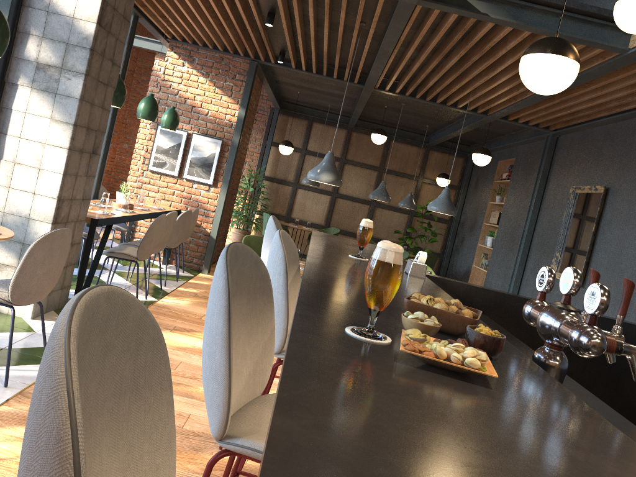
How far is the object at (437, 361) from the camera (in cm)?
103.4
